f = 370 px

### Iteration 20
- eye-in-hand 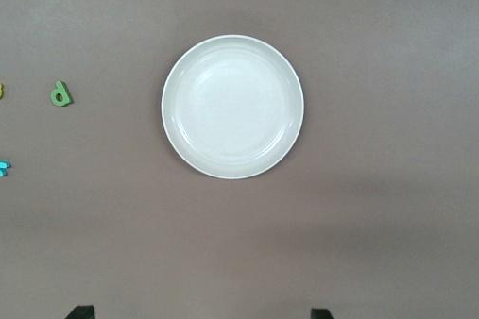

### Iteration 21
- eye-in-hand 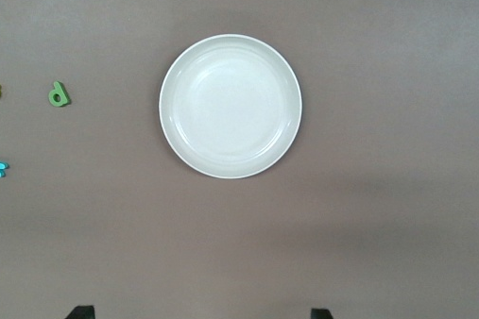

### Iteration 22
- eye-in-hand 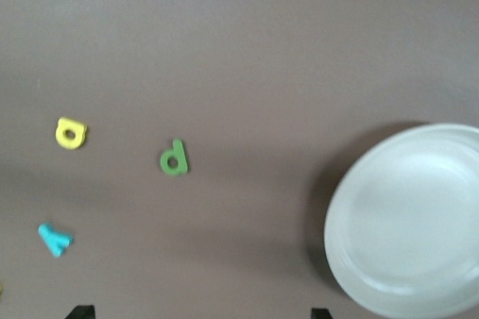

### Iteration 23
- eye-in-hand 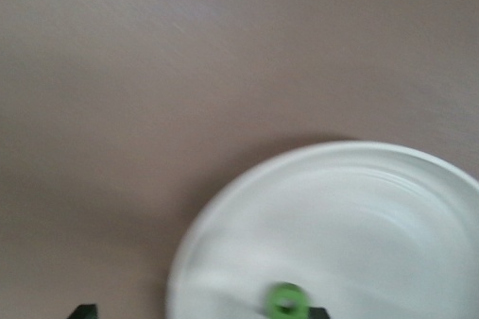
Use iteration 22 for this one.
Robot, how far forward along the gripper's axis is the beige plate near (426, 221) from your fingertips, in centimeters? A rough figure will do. 20 cm
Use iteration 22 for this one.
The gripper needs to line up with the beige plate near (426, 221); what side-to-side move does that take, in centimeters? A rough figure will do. 21 cm right
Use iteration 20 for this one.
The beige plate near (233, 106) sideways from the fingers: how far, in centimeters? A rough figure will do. 2 cm right
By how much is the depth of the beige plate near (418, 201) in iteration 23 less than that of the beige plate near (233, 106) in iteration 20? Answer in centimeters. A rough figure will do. 32 cm
